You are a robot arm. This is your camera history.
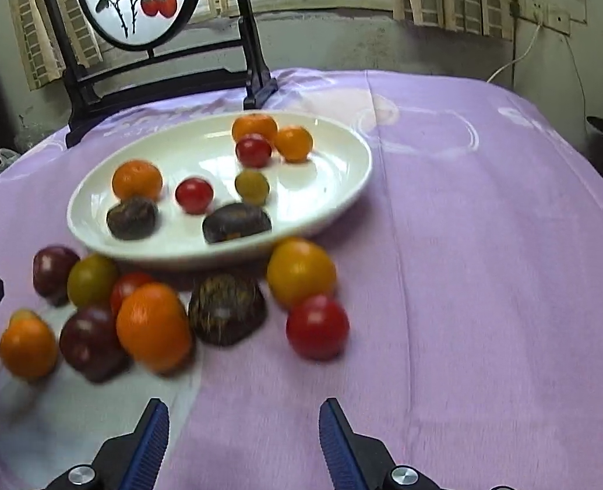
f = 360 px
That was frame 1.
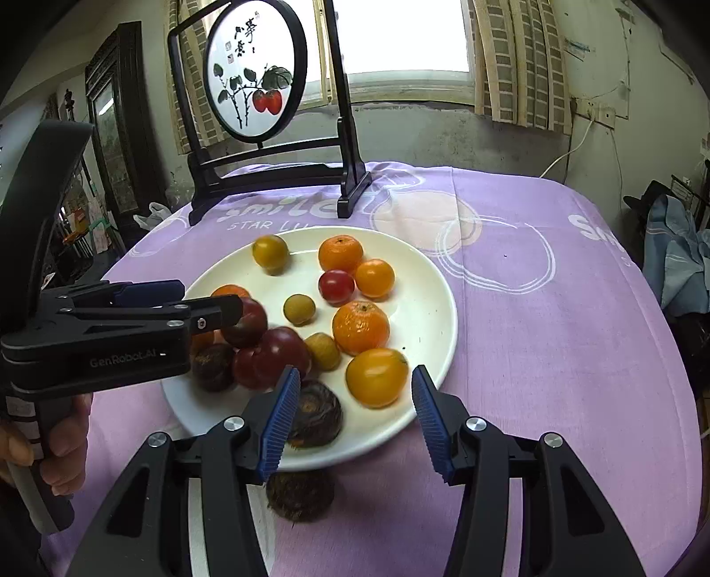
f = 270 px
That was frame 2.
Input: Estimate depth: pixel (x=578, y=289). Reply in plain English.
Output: Pixel (x=578, y=289) sits 8.6 inches from the camera.
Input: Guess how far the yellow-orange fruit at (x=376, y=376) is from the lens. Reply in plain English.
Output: Measured from the camera, the yellow-orange fruit at (x=376, y=376) is 6.4 inches away.
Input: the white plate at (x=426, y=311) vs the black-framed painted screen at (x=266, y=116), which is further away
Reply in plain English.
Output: Of the white plate at (x=426, y=311) and the black-framed painted screen at (x=266, y=116), the camera is farther from the black-framed painted screen.
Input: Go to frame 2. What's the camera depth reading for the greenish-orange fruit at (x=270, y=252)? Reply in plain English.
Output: The scene depth at the greenish-orange fruit at (x=270, y=252) is 10.6 inches.
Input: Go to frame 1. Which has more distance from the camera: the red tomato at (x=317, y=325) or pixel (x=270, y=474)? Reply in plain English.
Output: Ranking pixel (x=270, y=474) and the red tomato at (x=317, y=325) by depth, the farther comes out as the red tomato at (x=317, y=325).
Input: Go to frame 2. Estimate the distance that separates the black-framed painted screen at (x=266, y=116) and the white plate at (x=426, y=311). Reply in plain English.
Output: Measured in 3D, the distance from the black-framed painted screen at (x=266, y=116) to the white plate at (x=426, y=311) is 15.8 inches.
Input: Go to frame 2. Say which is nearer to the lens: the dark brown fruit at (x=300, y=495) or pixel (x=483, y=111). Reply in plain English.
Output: Between the dark brown fruit at (x=300, y=495) and pixel (x=483, y=111), the one that comes first in depth is the dark brown fruit at (x=300, y=495).
